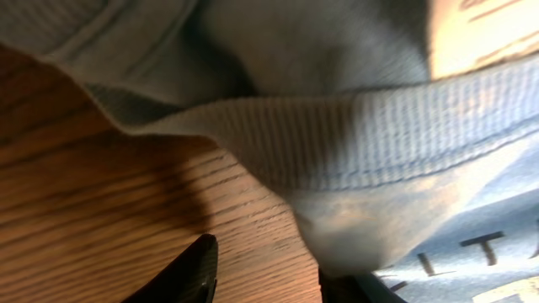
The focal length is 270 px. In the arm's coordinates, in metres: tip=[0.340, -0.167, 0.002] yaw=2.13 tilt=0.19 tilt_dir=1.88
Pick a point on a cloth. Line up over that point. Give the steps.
Cloth: pixel (390, 151)
Where the gripper would land: (262, 224)
Gap right in the image: about 0.022 m
Gap up in the image: about 0.049 m
Image right, in the arm's axes = (cos(yaw), sin(yaw)) = (cos(2.13), sin(2.13)) = (-0.531, 0.848)
Image up, in the arm's axes = (-sin(yaw), cos(yaw)) = (-0.848, -0.531)
Move = gap right * image right + gap up * image up = 0.022 * (-0.531, 0.848) + 0.049 * (-0.848, -0.531) = (-0.053, -0.007) m
Goal = tip + move = (0.340, -0.167) + (-0.053, -0.007) = (0.287, -0.174) m
Distance to move = sqrt((-0.053)^2 + (-0.007)^2) = 0.053 m
Lined up before moving (within 0.02 m)? 0.053 >= 0.02, so no
